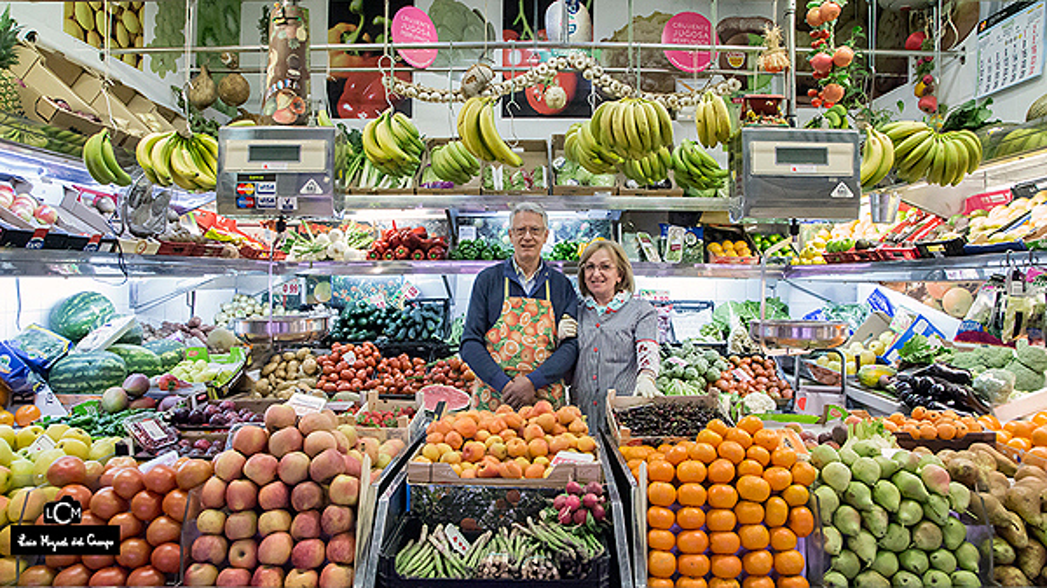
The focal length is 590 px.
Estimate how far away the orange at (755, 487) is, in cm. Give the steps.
Opposite edges: (736, 488), (770, 488)
Actual size ≈ 10.2 cm
Size in pixels = 770 − 736 = 34 px
Distance = focal length × actual size / size in pixels = 590 × 10.2 / 34 = 177.0 cm
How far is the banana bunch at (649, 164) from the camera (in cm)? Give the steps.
Opposite edges: (621, 170), (671, 153)
Actual size ≈ 31.9 cm
Size in pixels = √((671 − 621)² + (170 − 153)²) = 53 px
Distance = focal length × actual size / size in pixels = 590 × 31.9 / 53 = 355.1 cm
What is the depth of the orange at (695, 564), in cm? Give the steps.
Opposite edges: (677, 565), (710, 565)
Actual size ≈ 9.6 cm
Size in pixels = 710 − 677 = 33 px
Distance = focal length × actual size / size in pixels = 590 × 9.6 / 33 = 171.6 cm
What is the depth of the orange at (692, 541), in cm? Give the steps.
Opposite edges: (676, 542), (708, 542)
Actual size ≈ 9.5 cm
Size in pixels = 708 − 676 = 32 px
Distance = focal length × actual size / size in pixels = 590 × 9.5 / 32 = 175.2 cm
